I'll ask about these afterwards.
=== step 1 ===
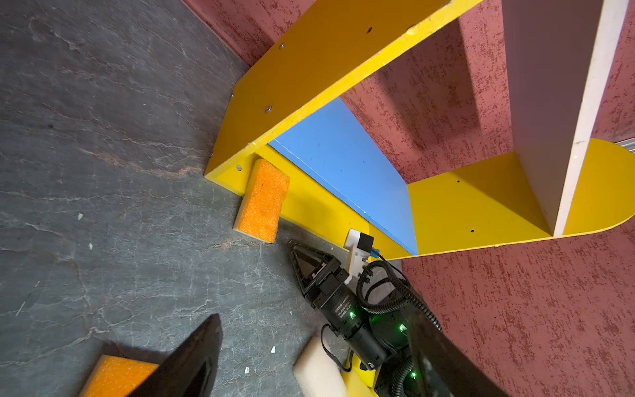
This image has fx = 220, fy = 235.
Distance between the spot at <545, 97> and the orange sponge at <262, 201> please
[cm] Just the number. 39.0
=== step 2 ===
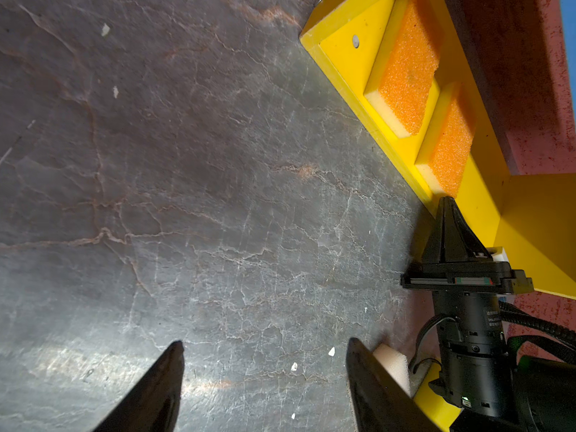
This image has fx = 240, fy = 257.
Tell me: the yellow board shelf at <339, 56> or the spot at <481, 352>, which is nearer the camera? yellow board shelf at <339, 56>
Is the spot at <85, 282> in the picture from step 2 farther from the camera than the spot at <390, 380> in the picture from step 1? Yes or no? no
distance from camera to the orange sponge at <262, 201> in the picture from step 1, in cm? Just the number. 36.8
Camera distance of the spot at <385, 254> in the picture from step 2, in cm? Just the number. 29.4
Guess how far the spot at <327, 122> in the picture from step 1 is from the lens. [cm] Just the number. 36.6
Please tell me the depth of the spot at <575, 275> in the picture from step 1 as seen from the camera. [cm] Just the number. 60.9
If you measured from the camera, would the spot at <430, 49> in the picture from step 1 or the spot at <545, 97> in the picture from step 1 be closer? spot at <545, 97> in the picture from step 1
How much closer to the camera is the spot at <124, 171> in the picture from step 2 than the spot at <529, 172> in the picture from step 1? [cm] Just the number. 31.5
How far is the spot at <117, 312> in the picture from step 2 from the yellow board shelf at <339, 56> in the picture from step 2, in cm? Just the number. 24.0
